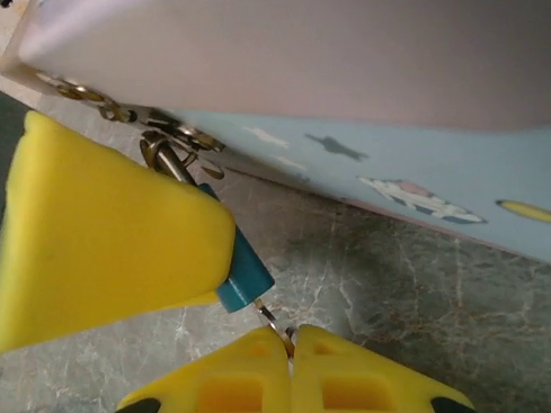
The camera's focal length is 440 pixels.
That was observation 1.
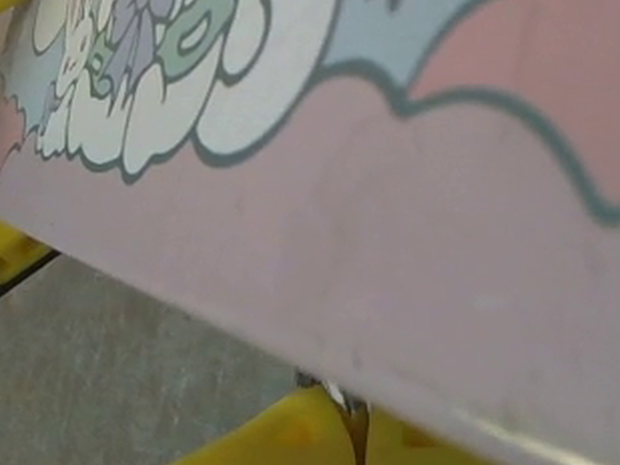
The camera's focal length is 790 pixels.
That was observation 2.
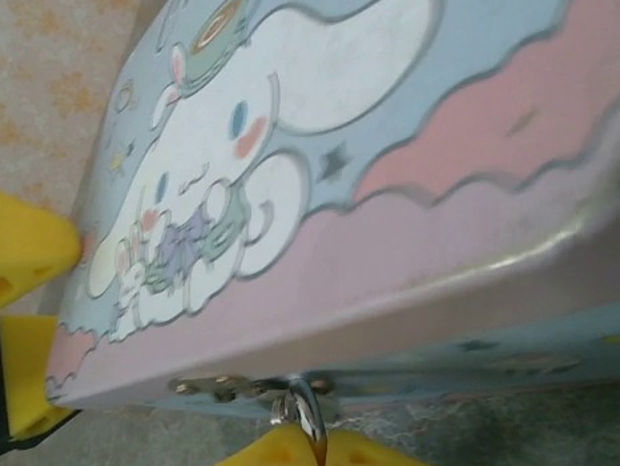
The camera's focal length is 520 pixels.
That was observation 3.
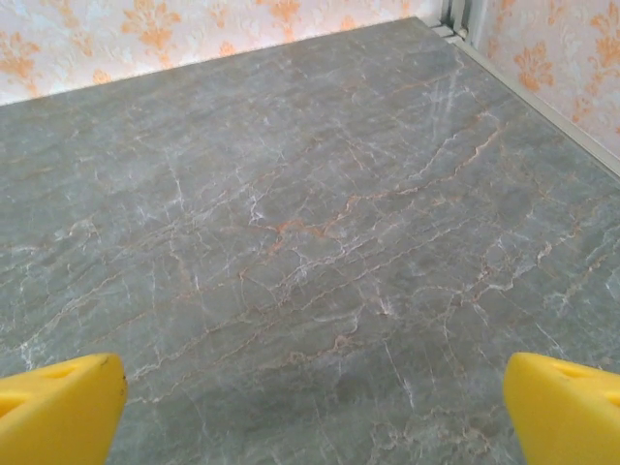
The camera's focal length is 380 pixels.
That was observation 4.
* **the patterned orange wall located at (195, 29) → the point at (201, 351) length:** 14.1 inches
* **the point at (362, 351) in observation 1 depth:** 3.1 inches
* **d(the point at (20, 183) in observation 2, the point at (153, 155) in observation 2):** 1.9 inches
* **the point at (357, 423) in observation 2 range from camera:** 3.4 inches
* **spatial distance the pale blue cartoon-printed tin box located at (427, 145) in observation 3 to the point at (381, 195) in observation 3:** 0.3 inches
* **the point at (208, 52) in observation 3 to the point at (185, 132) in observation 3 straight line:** 0.8 inches
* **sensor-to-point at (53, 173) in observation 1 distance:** 2.5 inches
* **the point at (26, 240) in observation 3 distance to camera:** 6.1 inches
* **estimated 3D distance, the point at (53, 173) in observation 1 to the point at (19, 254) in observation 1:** 0.5 inches
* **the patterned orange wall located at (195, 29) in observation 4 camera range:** 15.9 inches
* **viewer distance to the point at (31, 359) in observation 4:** 7.6 inches
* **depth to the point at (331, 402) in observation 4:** 6.5 inches
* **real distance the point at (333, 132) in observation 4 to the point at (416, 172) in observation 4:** 3.0 inches
